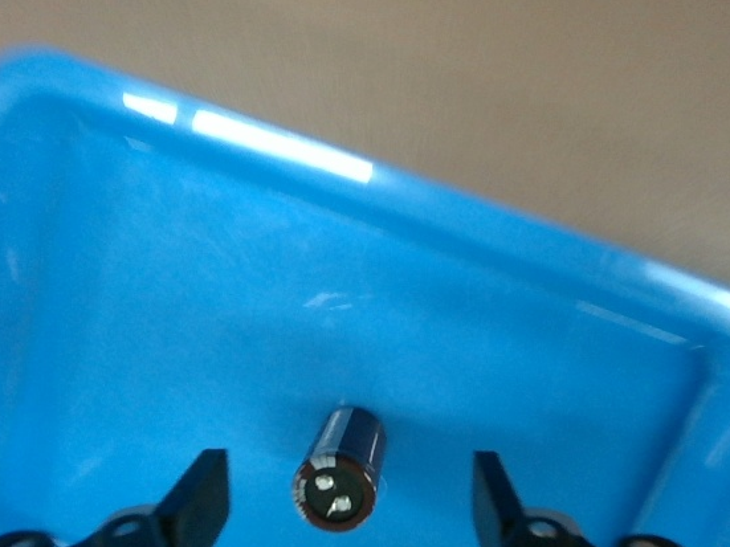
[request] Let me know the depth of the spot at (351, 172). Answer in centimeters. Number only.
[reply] 18.2
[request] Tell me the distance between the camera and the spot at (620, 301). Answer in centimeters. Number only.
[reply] 18.7
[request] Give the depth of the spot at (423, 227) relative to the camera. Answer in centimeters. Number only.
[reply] 19.1
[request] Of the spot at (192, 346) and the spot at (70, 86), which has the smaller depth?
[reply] spot at (70, 86)
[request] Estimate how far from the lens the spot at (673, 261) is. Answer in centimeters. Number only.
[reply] 20.1
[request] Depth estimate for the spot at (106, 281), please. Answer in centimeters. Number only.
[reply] 22.9
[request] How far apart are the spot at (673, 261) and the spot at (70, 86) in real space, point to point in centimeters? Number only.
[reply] 23.8
